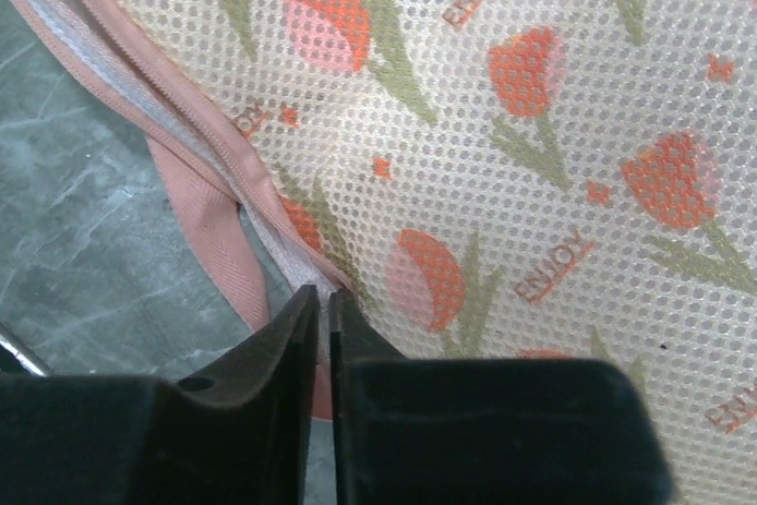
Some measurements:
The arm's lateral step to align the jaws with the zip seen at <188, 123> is 40 mm to the left.
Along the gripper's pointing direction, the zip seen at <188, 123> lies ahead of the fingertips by 33 mm.
